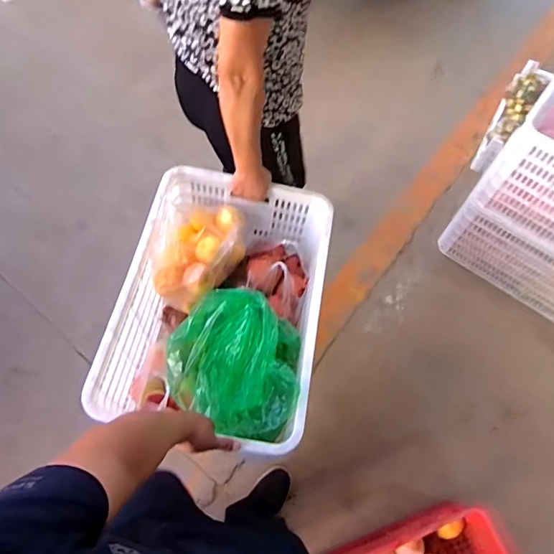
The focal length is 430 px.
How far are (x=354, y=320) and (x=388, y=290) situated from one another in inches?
6.59

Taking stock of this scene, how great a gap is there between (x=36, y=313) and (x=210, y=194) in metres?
1.025

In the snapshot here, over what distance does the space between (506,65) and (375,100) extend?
607 mm

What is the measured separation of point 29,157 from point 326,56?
1466 mm

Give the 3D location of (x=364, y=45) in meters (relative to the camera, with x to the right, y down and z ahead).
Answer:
(0.433, -1.151, 2.161)

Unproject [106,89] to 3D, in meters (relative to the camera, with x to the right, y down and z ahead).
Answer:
(-0.798, -0.879, 2.035)

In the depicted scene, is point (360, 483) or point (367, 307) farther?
point (367, 307)

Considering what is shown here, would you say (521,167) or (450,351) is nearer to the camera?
(521,167)

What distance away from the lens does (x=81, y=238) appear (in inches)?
69.30

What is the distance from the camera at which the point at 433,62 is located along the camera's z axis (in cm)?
213.4

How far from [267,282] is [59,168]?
53.83 inches

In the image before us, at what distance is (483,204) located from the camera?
4.344 ft

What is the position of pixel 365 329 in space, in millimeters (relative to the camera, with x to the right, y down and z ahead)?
(323, 190, 1585)

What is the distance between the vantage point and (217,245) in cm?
100.4

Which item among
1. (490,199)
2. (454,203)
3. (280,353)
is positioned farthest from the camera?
(454,203)

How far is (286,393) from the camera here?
868 mm

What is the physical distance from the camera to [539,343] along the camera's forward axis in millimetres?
1577

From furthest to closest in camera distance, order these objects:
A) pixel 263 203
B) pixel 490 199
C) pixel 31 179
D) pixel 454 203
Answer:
pixel 31 179 → pixel 454 203 → pixel 490 199 → pixel 263 203

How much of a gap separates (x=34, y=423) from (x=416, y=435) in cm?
130.6

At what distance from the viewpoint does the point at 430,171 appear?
1869 mm

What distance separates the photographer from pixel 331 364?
1.544 metres

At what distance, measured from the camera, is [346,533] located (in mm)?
1315

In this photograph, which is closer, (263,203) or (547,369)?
(263,203)
